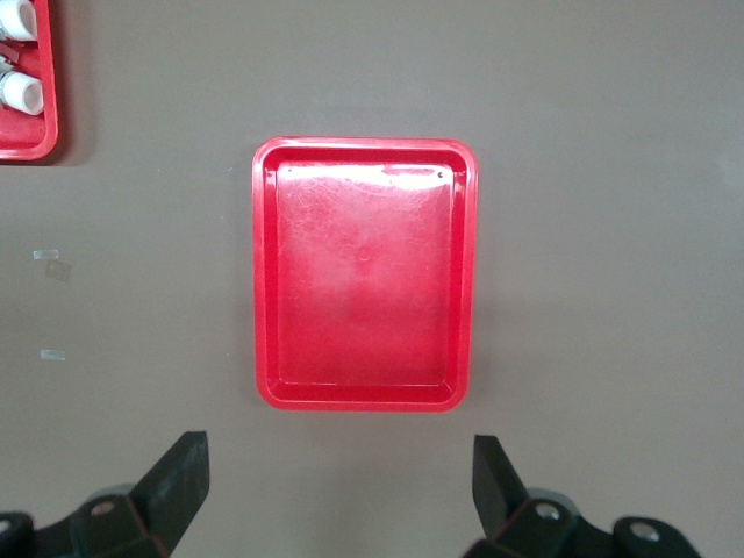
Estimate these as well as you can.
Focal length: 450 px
Relative to the jaws and in their own frame, the plain red rectangular plastic tray located at (265, 279) is 12 cm left, 2 cm up and 39 cm forward.
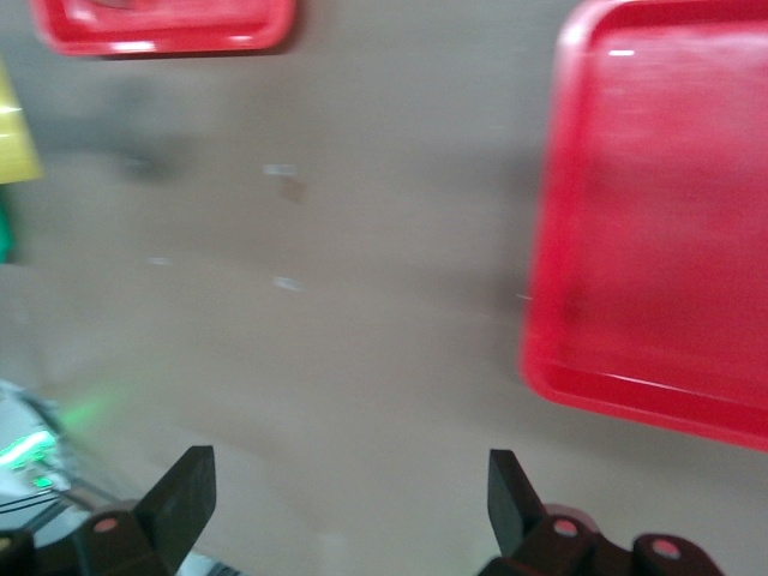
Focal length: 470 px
Relative to the jaws and in their own frame, the tray located at (654, 240) is 23 cm right, 7 cm up and 22 cm forward.
